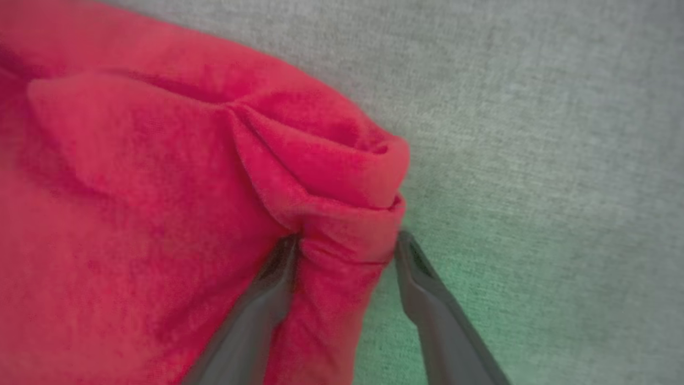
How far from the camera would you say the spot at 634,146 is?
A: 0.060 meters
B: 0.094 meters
B
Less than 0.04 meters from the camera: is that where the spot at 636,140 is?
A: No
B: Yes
A
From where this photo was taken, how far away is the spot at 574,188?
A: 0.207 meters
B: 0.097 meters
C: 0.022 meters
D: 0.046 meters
B
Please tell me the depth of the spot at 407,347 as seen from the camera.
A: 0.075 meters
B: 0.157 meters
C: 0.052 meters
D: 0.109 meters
D
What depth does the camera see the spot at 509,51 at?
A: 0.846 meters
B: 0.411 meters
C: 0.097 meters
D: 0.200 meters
C
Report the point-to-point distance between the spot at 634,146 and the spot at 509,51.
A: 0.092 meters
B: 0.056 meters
B
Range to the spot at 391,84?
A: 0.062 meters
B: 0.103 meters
B
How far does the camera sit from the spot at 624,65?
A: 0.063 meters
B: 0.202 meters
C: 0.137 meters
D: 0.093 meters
D
